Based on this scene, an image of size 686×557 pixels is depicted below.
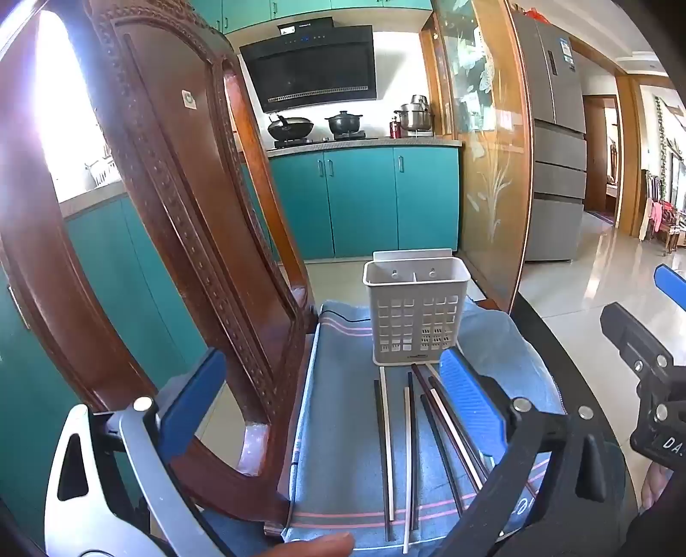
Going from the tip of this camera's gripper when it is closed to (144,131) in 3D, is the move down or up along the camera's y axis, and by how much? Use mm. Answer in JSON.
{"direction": "up", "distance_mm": 148}

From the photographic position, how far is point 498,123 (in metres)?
0.908

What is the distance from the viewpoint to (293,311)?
407 millimetres

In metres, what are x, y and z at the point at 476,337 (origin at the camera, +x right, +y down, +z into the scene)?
(0.259, 0.107, 0.409)

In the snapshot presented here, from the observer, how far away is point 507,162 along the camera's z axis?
3.018 ft

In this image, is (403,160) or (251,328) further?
(403,160)

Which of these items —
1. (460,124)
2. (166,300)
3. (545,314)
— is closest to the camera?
(166,300)

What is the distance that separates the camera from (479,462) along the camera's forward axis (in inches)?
8.79

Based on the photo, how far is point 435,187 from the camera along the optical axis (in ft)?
5.167

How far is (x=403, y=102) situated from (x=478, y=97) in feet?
2.923

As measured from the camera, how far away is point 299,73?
61.09 inches

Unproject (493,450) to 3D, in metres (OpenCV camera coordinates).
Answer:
(0.050, 0.053, 0.057)

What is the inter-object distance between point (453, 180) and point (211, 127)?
166.2 centimetres

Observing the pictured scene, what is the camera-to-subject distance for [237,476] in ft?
0.521

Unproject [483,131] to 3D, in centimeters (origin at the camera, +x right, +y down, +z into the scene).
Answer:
(82.2, -78.7, 108.5)

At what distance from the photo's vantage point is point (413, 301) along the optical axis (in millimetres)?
356

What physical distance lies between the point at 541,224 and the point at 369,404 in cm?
184.6

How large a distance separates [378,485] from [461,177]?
1.816 metres

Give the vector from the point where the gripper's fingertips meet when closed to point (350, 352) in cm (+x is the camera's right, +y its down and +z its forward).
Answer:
(3.5, 9.9, 32.7)

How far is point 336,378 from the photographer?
0.408 m

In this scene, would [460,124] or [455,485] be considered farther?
[460,124]

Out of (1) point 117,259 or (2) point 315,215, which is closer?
(1) point 117,259

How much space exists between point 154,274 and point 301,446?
0.737 m

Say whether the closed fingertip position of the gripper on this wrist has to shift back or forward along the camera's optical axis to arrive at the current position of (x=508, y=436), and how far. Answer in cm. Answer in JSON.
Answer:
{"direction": "back", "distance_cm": 7.7}

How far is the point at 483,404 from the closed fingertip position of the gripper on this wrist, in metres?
0.080

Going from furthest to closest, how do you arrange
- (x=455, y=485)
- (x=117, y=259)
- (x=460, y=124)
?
(x=460, y=124) > (x=117, y=259) > (x=455, y=485)

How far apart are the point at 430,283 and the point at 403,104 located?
81.97 inches
